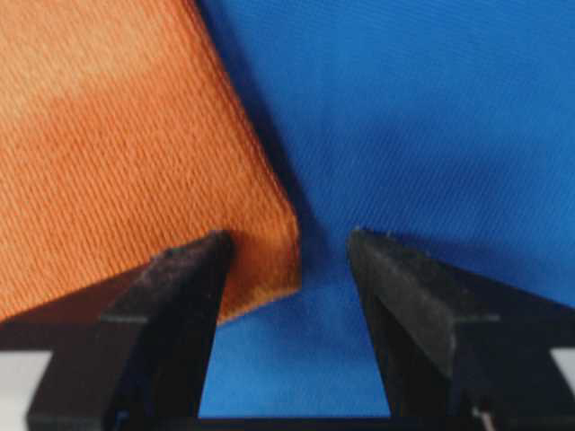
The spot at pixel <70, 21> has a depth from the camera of 0.16 m.
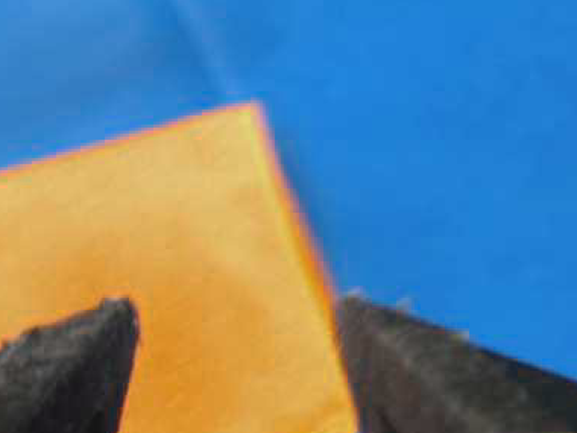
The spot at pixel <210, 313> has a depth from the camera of 0.36 m.
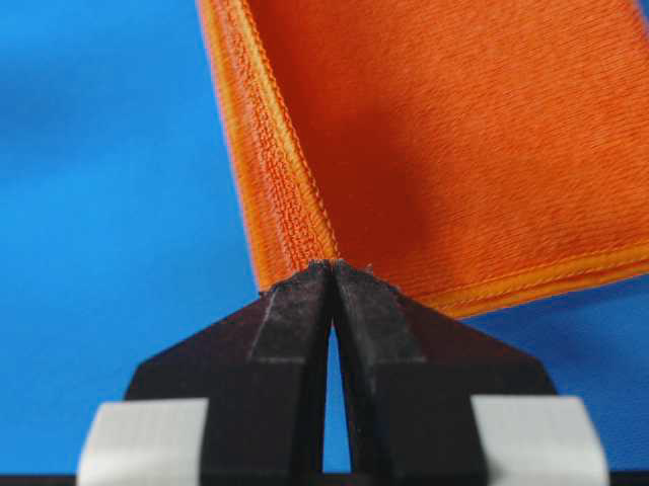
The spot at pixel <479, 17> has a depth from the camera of 0.22 m.
